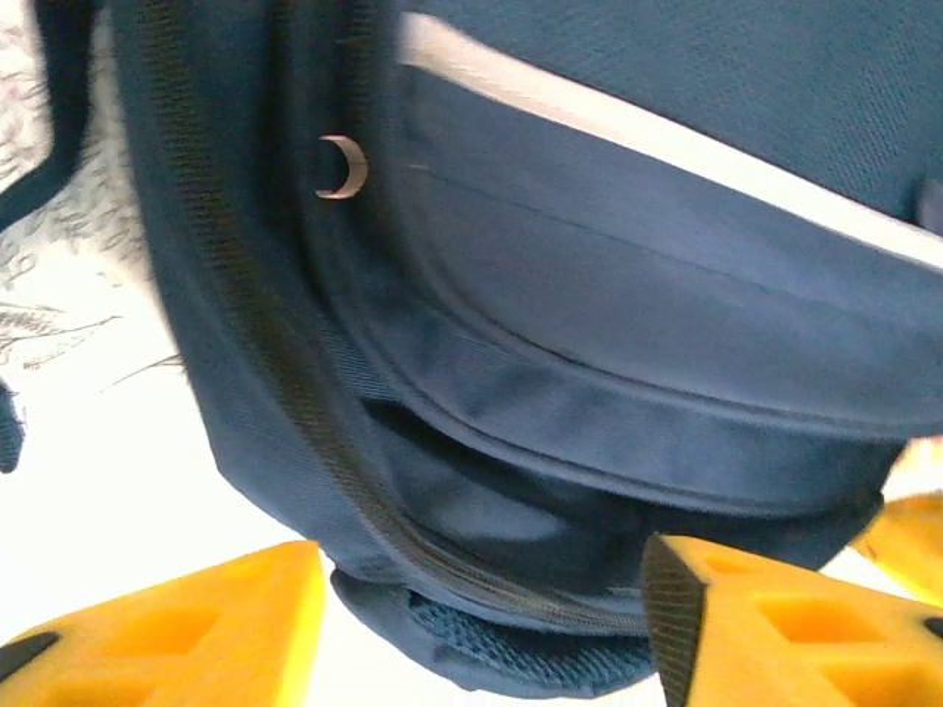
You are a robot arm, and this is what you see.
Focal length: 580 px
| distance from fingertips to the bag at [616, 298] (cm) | 7.3 |
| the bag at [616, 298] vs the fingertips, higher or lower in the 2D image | higher |
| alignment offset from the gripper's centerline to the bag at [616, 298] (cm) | 3.2 right and 2.3 up |
